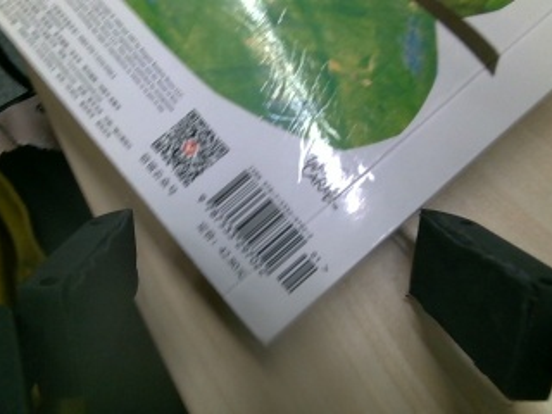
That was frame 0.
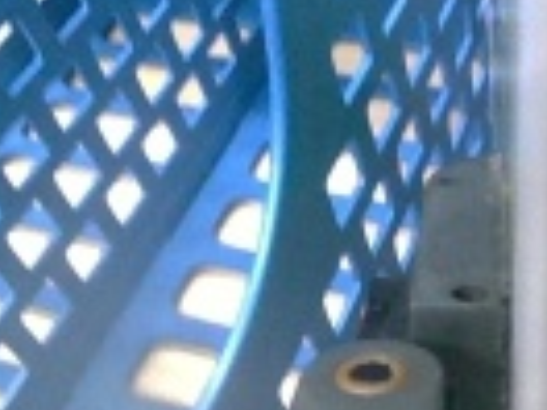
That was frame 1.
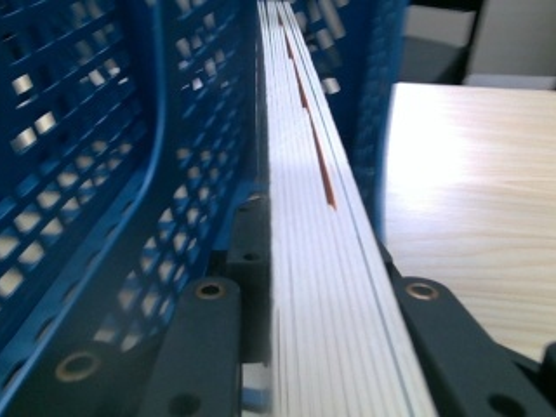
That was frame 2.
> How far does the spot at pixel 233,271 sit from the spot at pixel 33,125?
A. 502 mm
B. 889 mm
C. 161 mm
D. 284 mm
C. 161 mm
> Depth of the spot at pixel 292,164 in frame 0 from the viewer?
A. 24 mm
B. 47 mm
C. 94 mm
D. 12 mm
C. 94 mm
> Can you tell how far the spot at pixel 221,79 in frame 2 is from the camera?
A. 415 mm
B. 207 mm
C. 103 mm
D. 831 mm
B. 207 mm
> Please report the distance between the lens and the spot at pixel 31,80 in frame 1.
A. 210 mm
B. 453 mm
A. 210 mm
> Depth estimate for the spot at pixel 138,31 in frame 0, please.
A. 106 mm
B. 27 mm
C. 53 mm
A. 106 mm
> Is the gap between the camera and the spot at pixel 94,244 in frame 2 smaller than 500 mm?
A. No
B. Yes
B. Yes
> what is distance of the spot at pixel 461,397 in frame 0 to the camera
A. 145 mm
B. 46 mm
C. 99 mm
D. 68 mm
C. 99 mm
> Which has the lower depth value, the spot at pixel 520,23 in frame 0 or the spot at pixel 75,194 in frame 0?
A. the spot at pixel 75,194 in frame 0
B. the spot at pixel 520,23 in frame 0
B. the spot at pixel 520,23 in frame 0
